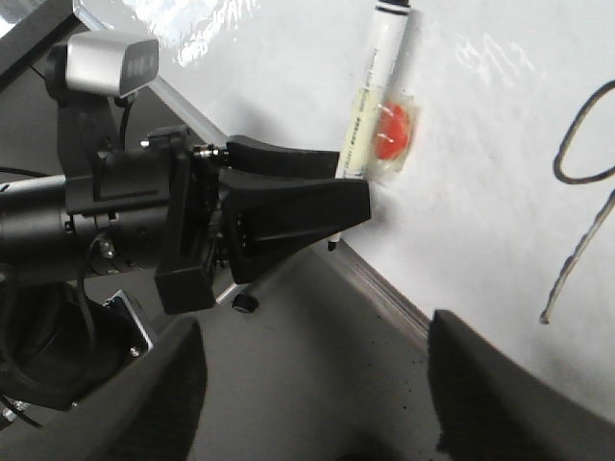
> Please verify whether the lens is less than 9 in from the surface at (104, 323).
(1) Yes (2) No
2
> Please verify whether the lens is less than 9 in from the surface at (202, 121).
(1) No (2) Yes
1
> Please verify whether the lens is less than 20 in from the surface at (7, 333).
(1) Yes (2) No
1
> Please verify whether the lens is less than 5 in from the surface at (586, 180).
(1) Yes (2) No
2
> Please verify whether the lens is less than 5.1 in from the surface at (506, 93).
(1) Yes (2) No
2
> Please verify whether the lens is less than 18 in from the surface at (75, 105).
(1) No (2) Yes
2
